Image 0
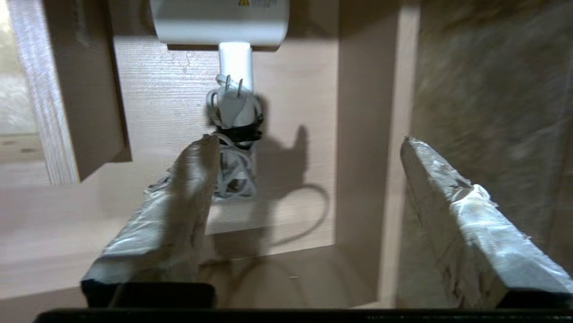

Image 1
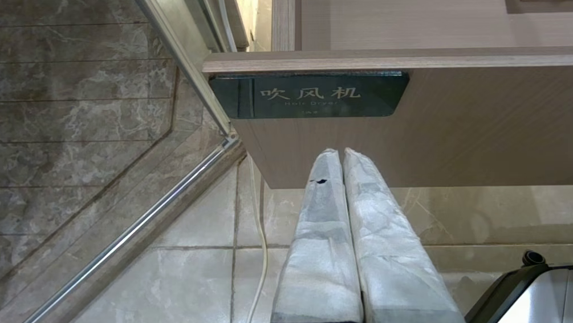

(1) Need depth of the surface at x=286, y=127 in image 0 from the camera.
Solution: Estimated at 35.1 centimeters.
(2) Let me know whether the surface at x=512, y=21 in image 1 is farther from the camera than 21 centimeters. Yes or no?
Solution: yes
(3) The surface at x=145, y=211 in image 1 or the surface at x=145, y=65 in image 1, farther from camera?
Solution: That's the surface at x=145, y=65 in image 1.
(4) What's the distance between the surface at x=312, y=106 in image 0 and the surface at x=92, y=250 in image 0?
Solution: I'd say 30.4 centimeters.
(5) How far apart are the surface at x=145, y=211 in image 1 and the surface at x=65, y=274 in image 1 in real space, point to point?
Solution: Best guess: 14.1 centimeters.
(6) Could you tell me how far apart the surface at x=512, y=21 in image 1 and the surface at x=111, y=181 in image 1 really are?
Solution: Approximately 58.9 centimeters.
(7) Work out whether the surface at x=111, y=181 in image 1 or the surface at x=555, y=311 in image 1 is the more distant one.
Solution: That would be the surface at x=111, y=181 in image 1.
